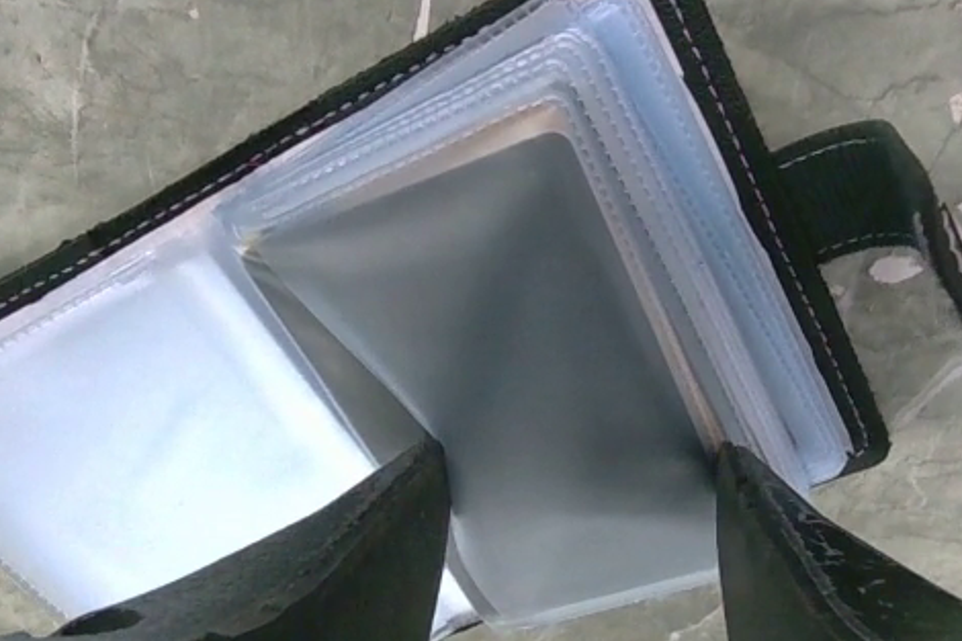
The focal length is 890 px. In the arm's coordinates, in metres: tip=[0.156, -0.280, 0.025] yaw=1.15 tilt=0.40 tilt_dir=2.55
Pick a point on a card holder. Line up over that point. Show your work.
Card holder: at (494, 259)
Where the gripper would land: (579, 459)
Gap right in the picture ≈ -0.012 m
Gap up in the picture ≈ 0.037 m
Picture right, in the arm's axes = (cos(yaw), sin(yaw)) = (cos(1.15), sin(1.15)) = (0.408, 0.913)
Picture up, in the arm's axes = (-sin(yaw), cos(yaw)) = (-0.913, 0.408)
Move = gap right × picture right + gap up × picture up = -0.012 × (0.408, 0.913) + 0.037 × (-0.913, 0.408) = (-0.039, 0.004) m
Goal = tip + move = (0.156, -0.280) + (-0.039, 0.004) = (0.117, -0.276) m
Distance to move = √((-0.039)² + 0.004²) = 0.039 m
Lined up before moving (within 0.02 m)? 0.039 ≥ 0.02, so no
